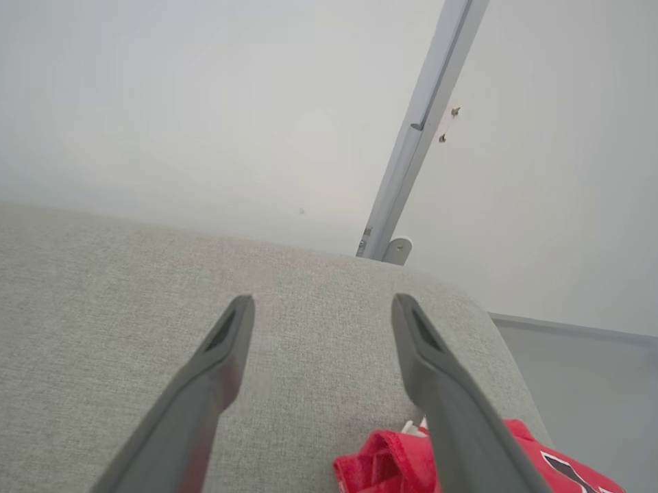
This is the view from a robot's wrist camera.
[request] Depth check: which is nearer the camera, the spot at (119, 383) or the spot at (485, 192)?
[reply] spot at (119, 383)
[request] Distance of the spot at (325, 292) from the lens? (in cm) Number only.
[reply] 32.4
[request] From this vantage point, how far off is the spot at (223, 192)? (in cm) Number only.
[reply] 49.2
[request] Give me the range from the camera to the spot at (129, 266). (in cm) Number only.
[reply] 28.4
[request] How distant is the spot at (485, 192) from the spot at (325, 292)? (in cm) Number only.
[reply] 40.0
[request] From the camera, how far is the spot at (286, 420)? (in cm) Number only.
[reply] 20.8
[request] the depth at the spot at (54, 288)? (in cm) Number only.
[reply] 24.3
